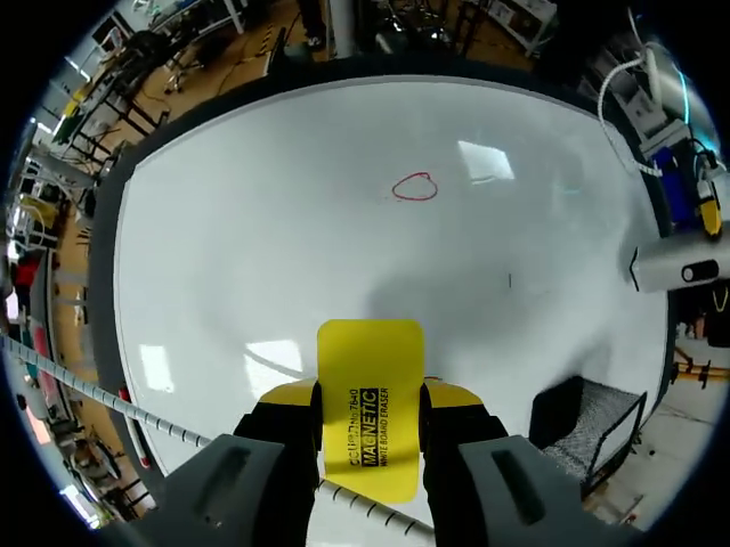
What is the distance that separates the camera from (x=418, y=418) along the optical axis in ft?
0.292

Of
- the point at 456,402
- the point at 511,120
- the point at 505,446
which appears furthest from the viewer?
the point at 511,120

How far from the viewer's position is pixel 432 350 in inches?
6.82

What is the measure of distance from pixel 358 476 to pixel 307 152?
23.8cm

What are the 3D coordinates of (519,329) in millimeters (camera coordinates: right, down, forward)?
(127, 44, 174)

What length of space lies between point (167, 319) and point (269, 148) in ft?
0.651

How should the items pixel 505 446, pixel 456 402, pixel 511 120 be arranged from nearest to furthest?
1. pixel 505 446
2. pixel 456 402
3. pixel 511 120

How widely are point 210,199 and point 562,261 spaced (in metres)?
0.347

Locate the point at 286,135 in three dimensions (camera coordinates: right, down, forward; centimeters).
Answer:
(-8.1, -13.9, 19.2)

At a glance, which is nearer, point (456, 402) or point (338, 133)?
point (456, 402)

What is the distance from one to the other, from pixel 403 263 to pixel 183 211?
0.742 feet

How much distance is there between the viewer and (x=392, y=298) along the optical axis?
17.7 centimetres

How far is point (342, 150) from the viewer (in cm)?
18.9

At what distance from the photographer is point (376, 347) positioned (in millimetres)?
102

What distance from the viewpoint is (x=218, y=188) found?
0.614 ft

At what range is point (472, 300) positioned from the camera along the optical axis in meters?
0.177

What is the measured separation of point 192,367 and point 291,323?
120mm

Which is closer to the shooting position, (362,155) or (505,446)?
(505,446)

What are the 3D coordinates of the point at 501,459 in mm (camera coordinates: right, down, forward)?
(34, 47, 42)

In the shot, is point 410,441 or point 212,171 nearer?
point 410,441

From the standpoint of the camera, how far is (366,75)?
0.200 m

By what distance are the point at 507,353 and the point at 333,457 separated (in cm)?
15.7

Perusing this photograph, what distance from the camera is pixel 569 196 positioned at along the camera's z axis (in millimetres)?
186
